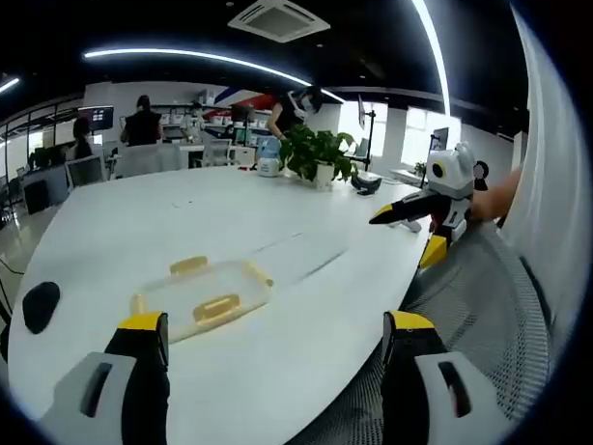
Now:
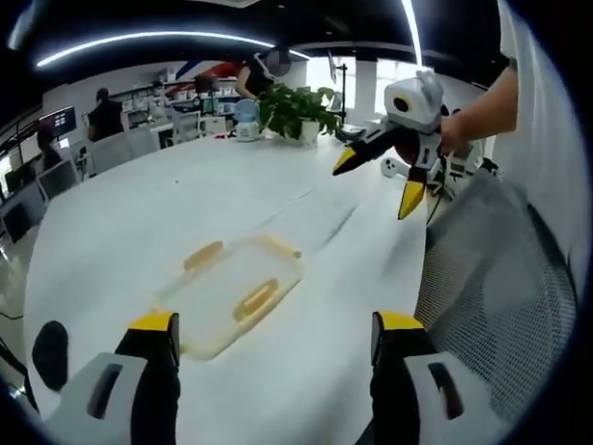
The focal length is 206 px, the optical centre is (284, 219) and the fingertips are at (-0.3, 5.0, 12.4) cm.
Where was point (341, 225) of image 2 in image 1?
[322, 266]
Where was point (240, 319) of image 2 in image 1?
[199, 319]
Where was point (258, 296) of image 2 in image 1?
[218, 305]
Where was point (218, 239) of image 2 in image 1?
[204, 255]
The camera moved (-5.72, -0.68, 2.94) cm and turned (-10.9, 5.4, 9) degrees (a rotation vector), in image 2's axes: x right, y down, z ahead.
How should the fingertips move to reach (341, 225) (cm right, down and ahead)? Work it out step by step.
In image 1: (322, 266)
Lens distortion: small
With the camera's turn undone = (322, 266) rotated by (10.9, -5.4, -9) degrees = (305, 221)
Shift in x = 305 - 341 = -36 px
Pixels from centre = 305 - 284 = 21 px
Depth = (focal length × move right - pixels from centre × move ahead) / shift = (206 × (-5.72) - 21 × 2.94) / (-36) = (-1178.32 - 61.74) / (-36) = -1240.06 / (-36) = 34.4 cm
Right of the camera ≈ 9.8 cm
Down from the camera ≈ 1.0 cm
From the fingertips = (right, down, depth) - fingertips = (9.8, 1.0, 34.4) - (-0.3, 5.0, 12.4) = (10.1, -4.0, 22.0) cm
Between the fingers? no
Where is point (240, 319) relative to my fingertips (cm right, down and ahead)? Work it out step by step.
In image 1: (199, 319)
Lens distortion: too large to triangulate
Estimated depth ≈ 17.7 cm
Right of the camera ≈ -4.3 cm
Down from the camera ≈ 9.5 cm
From the fingertips = (right, down, depth) - fingertips = (-4.3, 9.5, 17.7) - (-0.3, 5.0, 12.4) = (-4.0, 4.5, 5.3) cm
Between the fingers? no
